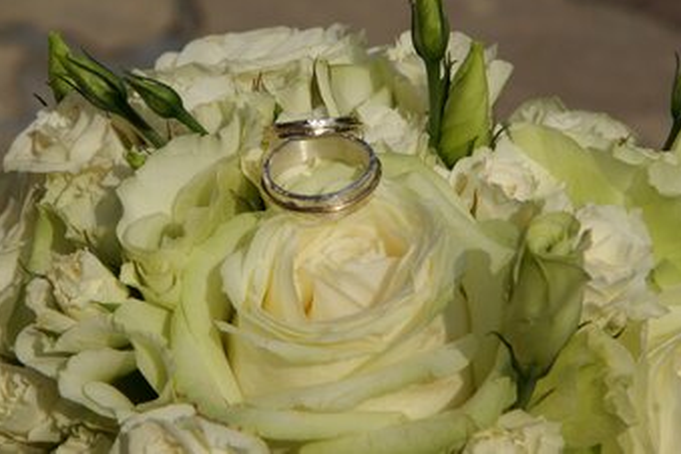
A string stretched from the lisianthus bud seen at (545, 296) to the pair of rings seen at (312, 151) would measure 2.5in.
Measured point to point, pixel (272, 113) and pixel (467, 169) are 1.8in apart.
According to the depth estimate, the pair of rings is 16.6in from the camera.
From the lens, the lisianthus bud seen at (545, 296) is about 14.9in away.
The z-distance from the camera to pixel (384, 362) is 15.3in.
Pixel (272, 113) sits 17.4in from the camera.
